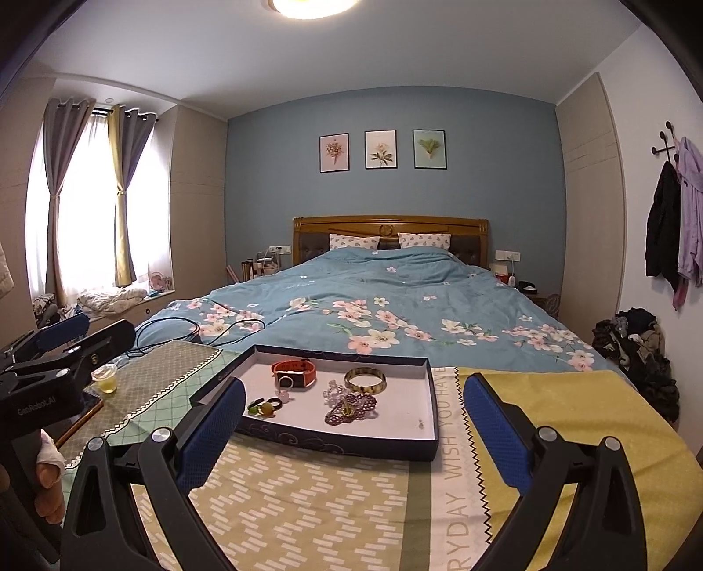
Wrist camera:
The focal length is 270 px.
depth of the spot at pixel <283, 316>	3 ft
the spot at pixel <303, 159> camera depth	8 ft
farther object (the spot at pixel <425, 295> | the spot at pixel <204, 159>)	the spot at pixel <204, 159>
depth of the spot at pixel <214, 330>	3 ft
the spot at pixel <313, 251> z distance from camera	8 ft
